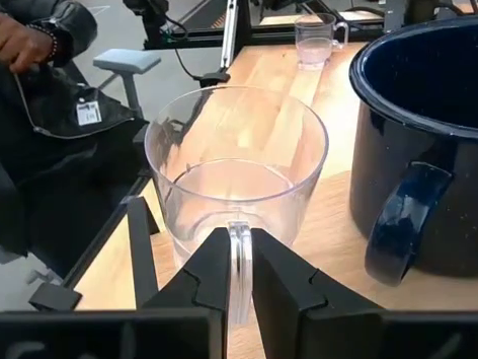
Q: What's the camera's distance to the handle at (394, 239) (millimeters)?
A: Roughly 118 millimeters.
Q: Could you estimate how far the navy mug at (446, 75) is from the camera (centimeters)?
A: About 16.9 centimeters.
